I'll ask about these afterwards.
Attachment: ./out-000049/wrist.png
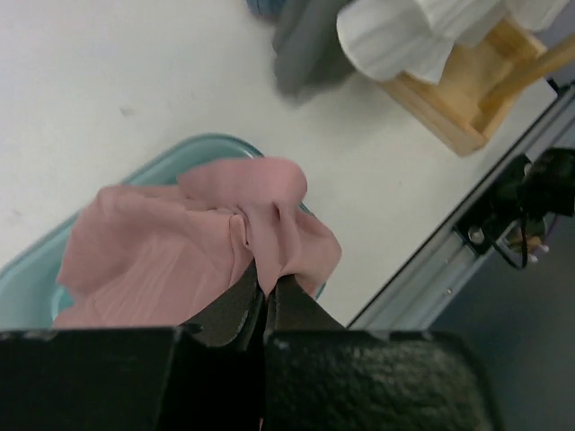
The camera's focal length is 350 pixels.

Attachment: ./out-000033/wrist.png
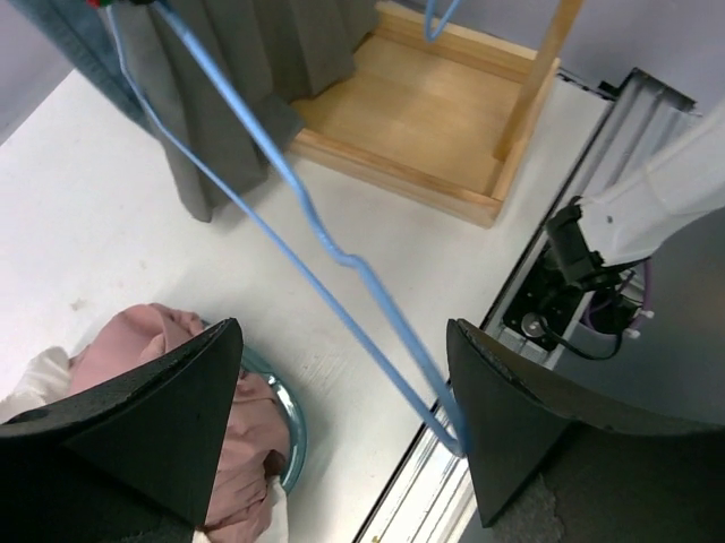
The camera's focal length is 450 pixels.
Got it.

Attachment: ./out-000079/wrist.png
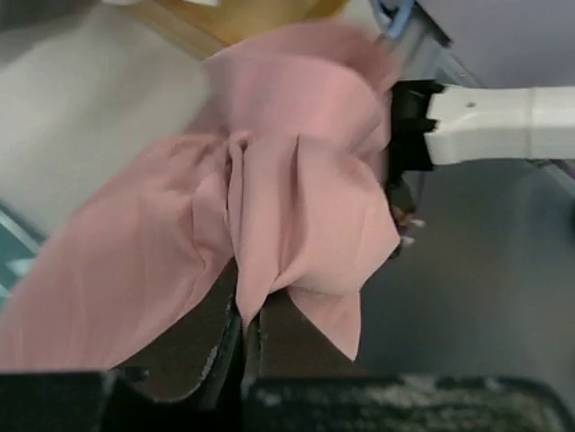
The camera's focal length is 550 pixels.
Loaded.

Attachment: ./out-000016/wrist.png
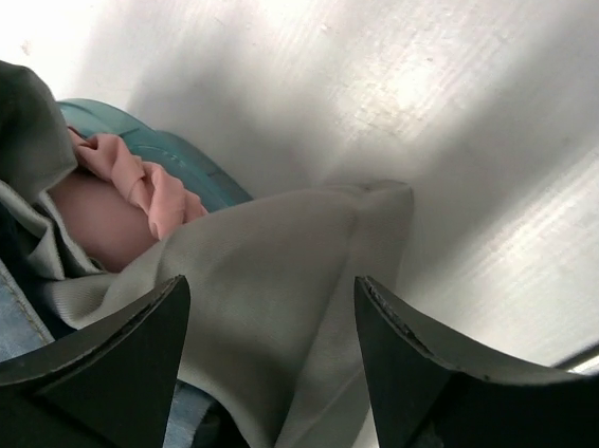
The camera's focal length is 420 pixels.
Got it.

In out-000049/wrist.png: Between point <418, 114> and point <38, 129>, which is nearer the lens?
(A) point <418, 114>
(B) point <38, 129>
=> B
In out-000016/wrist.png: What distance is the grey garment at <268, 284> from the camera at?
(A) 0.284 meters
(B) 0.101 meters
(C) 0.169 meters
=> C
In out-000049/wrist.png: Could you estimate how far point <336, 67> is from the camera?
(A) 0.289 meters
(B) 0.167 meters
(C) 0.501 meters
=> C
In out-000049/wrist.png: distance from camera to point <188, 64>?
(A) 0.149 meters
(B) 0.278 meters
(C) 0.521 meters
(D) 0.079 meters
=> C
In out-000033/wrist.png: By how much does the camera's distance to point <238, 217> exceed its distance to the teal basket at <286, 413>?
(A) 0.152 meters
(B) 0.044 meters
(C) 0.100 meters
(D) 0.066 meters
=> A
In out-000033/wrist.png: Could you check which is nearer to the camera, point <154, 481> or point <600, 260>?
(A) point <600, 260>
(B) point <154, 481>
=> B
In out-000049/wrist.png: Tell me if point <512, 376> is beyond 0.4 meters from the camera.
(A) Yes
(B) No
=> A
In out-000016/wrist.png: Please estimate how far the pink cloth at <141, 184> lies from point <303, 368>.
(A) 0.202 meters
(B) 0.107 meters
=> B
